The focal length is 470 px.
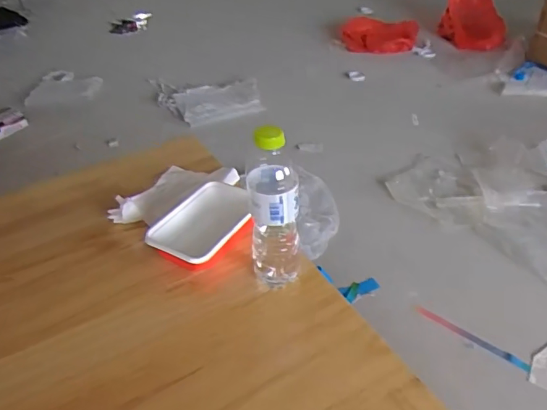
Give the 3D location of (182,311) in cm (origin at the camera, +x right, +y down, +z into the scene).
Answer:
(-11.8, 13.9, 61.3)

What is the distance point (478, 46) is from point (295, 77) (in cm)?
91.3

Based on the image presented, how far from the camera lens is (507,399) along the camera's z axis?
102.3cm

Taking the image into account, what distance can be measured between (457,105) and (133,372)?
176.3cm

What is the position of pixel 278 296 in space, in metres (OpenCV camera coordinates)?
(0.007, 0.123, 0.635)

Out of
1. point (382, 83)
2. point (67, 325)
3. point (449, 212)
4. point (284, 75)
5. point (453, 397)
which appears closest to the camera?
point (67, 325)

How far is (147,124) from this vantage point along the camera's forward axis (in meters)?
2.014

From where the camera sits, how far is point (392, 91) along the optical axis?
208.9cm

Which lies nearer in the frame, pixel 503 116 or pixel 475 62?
pixel 503 116

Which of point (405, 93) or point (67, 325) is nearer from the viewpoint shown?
point (67, 325)

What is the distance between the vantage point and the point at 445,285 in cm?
128.0

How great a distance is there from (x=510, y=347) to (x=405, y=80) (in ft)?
4.375

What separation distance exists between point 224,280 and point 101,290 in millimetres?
180

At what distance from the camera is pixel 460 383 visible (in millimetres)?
1055

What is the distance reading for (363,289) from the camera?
4.146 ft

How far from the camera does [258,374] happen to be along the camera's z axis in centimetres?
54.4

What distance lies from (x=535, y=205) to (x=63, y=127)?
6.030ft

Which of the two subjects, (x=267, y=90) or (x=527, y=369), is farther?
(x=267, y=90)

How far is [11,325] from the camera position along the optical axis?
630 millimetres

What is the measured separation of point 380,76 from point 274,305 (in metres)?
1.818

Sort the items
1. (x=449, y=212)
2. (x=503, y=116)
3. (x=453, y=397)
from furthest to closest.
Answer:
1. (x=503, y=116)
2. (x=449, y=212)
3. (x=453, y=397)

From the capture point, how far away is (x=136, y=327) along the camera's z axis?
23.65 inches

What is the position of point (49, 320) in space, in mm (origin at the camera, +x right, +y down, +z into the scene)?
(-302, 157, 636)
